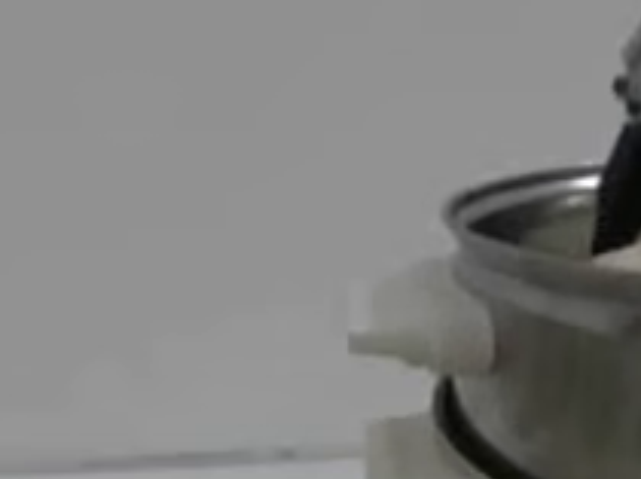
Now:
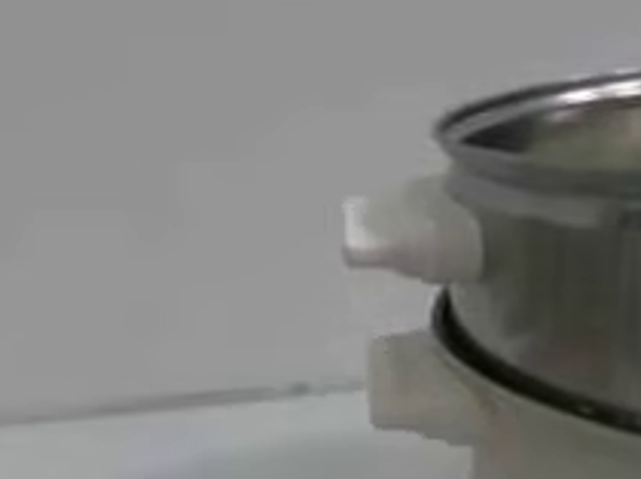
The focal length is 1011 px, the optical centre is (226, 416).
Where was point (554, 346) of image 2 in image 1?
[564, 451]
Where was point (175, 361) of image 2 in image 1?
[161, 419]
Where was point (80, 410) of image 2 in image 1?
[62, 464]
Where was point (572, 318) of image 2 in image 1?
[585, 425]
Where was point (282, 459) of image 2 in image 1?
out of view
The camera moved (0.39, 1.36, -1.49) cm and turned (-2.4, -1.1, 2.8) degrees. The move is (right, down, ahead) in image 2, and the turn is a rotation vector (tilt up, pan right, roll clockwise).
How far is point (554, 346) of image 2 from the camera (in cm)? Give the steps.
In image 1: (564, 451)
Lens distortion: small
Corrected for the turn = (564, 451) rotated by (2.4, 1.1, -2.8) degrees = (586, 392)
Disparity in y = 392 - 346 = 46 px
Pixels from centre = 392 - 416 = -24 px
Depth = (focal length * move down - pixels from centre * move ahead) / disparity = (1011 * 1.36 - (-24) * (-1.49)) / 46 = (1374.96 - 35.76) / 46 = 1339.2 / 46 = 29.1 cm
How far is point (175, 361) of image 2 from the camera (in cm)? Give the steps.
In image 1: (161, 419)
Lens distortion: small
Corrected for the turn = (161, 419) rotated by (2.4, 1.1, -2.8) degrees = (180, 379)
Disparity in y = 379 - 361 = 18 px
Pixels from centre = 379 - 416 = -37 px
Depth = (focal length * move down - pixels from centre * move ahead) / disparity = (1011 * 1.36 - (-37) * (-1.49)) / 18 = (1374.96 - 55.13) / 18 = 1319.83 / 18 = 73.3 cm
